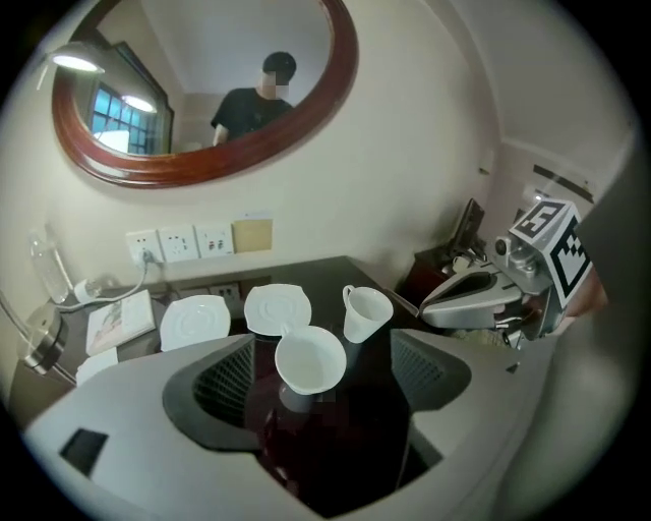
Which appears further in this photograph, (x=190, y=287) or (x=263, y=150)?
(x=190, y=287)

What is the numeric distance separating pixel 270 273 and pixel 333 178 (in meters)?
0.339

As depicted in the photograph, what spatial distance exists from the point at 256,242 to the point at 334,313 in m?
0.281

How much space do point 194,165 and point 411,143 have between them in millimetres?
751

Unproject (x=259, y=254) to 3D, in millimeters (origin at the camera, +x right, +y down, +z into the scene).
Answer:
(-181, -9, 433)

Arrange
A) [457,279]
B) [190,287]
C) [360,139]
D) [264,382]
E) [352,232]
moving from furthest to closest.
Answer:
[352,232]
[360,139]
[190,287]
[264,382]
[457,279]

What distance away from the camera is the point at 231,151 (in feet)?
0.845

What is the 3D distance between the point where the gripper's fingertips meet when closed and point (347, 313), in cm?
16.2

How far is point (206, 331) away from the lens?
0.751ft

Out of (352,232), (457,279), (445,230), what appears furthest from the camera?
(445,230)

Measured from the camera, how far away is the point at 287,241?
1.507 feet

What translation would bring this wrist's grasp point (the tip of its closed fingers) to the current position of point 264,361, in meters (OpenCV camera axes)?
(-0.103, 0.121, 0.110)

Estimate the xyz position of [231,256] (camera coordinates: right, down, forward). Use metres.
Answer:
(-0.250, -0.002, 0.390)

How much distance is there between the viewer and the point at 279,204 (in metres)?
0.392

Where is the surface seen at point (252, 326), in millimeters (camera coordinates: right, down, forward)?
(-131, 130, 264)

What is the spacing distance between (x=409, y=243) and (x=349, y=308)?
83.1 cm

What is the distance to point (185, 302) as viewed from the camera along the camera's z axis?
26.0cm

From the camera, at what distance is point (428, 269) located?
0.936 m

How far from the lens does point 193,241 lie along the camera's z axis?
31.4cm

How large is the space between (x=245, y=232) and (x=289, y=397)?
37.5 centimetres

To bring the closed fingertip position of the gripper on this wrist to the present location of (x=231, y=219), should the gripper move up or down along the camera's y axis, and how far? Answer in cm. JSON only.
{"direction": "up", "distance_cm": 15.0}

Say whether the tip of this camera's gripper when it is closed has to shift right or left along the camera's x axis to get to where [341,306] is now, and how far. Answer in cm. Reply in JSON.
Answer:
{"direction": "right", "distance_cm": 4.0}

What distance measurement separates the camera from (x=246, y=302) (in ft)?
1.005

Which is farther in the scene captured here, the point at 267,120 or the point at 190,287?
the point at 190,287

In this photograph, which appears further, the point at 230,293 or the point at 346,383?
the point at 230,293

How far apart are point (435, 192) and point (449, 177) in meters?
0.213

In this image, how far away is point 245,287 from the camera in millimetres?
366
